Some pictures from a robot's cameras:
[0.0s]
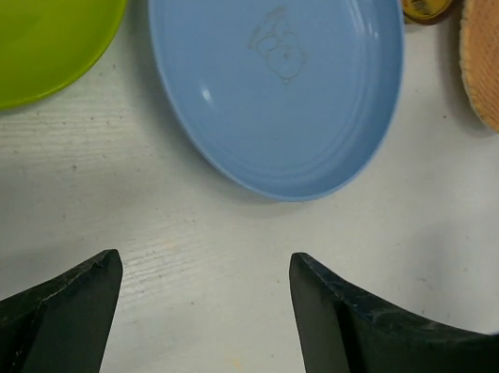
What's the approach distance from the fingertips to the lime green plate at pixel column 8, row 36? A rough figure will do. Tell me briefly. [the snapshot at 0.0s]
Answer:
The lime green plate at pixel column 8, row 36: 9 centimeters.
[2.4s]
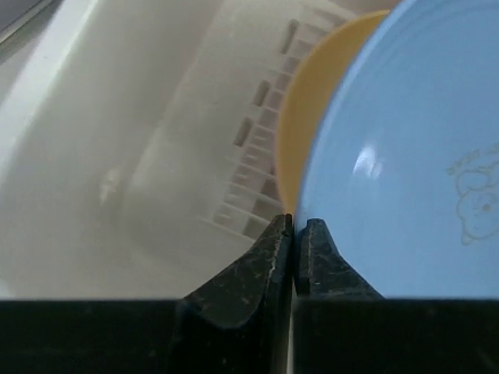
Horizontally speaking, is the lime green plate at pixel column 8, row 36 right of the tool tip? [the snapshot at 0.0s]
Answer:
no
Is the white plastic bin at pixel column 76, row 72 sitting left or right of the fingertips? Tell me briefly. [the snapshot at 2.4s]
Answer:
Confirmed: left.
